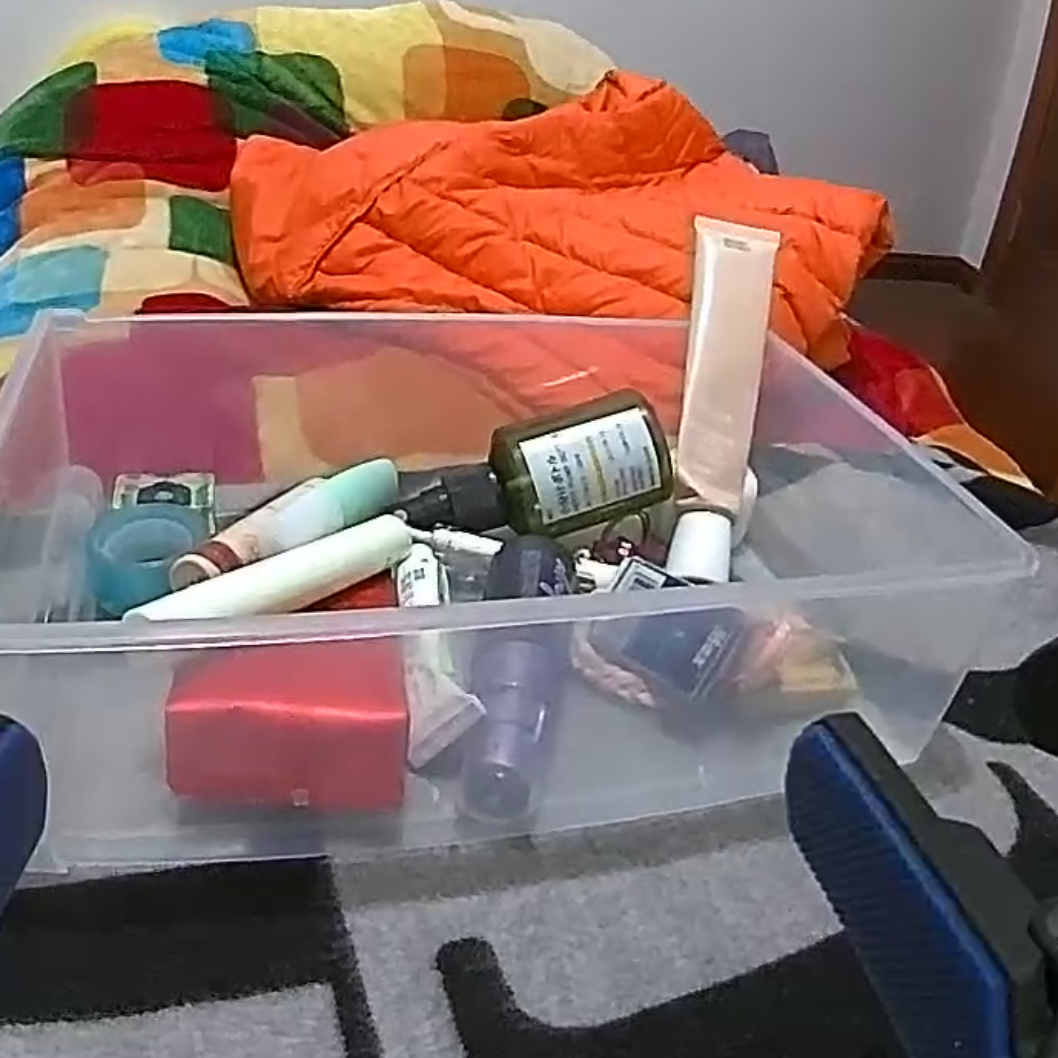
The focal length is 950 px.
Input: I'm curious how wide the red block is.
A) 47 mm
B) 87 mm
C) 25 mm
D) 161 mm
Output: A
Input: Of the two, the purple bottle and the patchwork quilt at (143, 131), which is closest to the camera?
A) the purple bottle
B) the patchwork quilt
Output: A
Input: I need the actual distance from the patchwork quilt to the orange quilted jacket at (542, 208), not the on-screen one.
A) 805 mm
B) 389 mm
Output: B
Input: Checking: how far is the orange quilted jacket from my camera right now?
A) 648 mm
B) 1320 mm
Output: A
